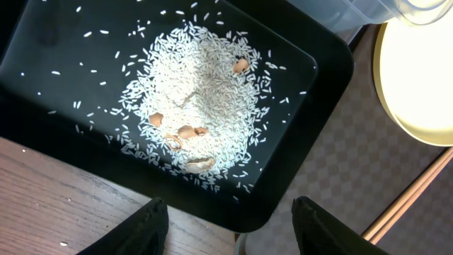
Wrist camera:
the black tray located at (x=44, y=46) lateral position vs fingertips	152 millimetres left
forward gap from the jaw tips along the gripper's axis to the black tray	128 millimetres
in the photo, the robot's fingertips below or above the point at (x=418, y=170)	below
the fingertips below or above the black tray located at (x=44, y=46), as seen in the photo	below
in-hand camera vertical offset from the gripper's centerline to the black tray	50 millimetres up
